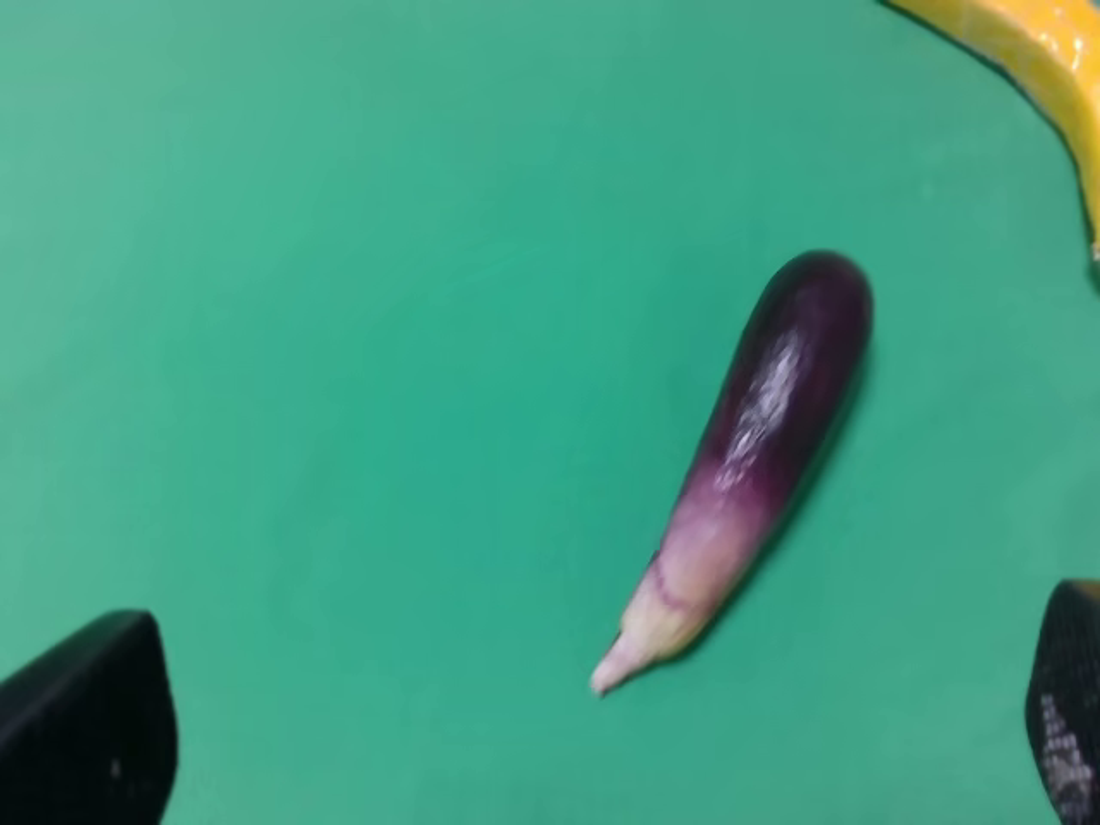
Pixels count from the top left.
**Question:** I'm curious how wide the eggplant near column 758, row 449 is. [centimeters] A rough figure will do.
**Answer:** About 3 cm

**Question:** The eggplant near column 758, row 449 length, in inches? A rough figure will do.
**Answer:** About 6 in

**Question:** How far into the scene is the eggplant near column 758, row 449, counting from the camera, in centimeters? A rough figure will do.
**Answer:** About 34 cm

